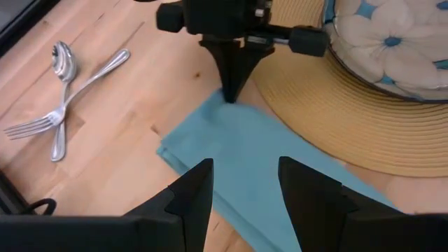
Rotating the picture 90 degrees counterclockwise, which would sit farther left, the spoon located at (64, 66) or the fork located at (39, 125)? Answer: The spoon.
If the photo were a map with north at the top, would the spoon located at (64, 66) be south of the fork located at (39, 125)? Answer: No.
